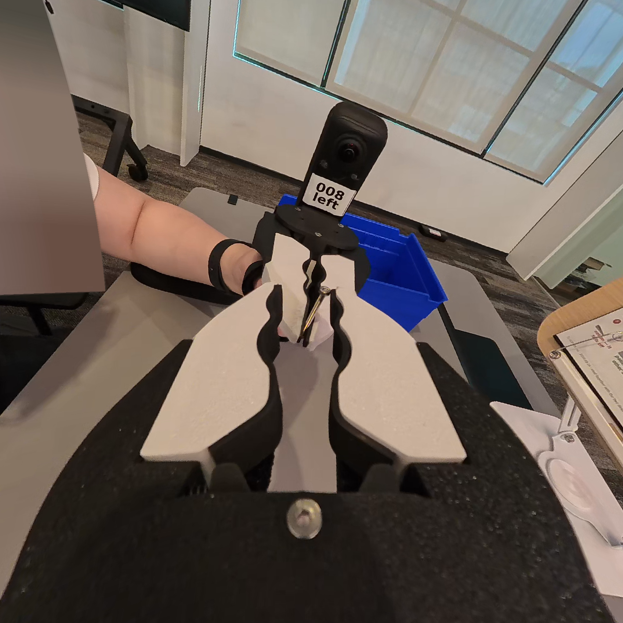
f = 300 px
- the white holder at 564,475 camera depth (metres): 0.413
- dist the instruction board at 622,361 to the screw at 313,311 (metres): 0.396
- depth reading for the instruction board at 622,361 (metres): 0.338
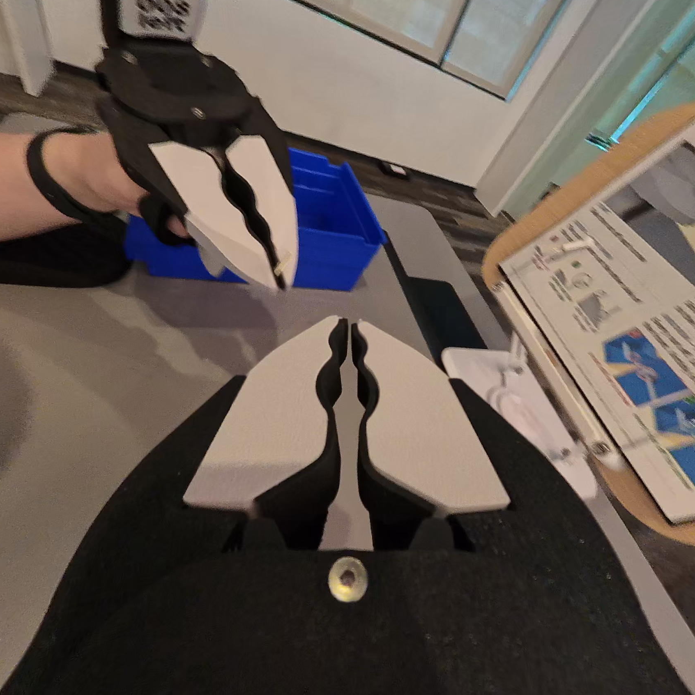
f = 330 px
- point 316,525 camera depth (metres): 0.286
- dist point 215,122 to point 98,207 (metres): 0.139
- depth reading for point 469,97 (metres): 2.700
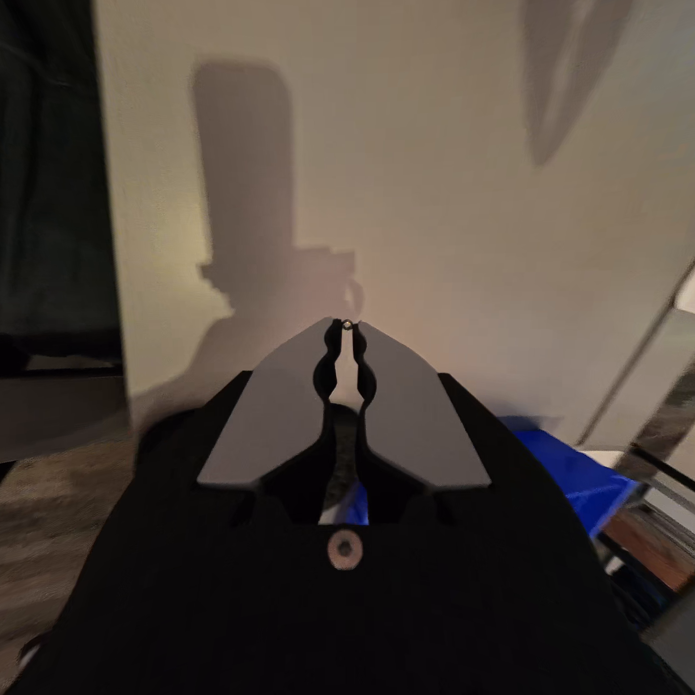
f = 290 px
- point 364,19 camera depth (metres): 0.153
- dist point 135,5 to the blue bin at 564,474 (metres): 0.458
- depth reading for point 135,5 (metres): 0.126
